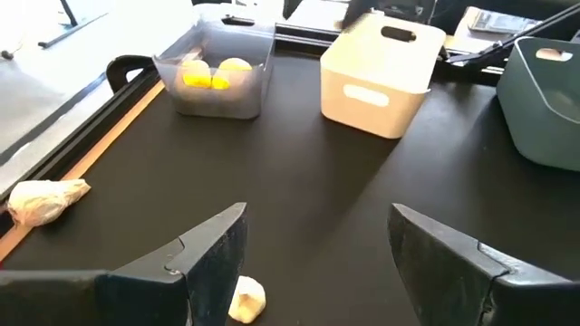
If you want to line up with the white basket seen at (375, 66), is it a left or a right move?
Right
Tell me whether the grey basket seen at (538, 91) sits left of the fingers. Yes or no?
No
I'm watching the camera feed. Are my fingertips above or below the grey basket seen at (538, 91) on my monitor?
Below
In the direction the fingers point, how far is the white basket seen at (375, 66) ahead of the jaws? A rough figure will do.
41 cm
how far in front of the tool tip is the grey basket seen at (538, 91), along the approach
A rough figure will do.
25 cm
